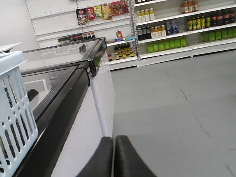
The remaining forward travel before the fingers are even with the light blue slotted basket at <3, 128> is 14.4 centimetres.
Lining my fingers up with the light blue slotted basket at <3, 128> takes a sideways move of 13.8 centimetres left.
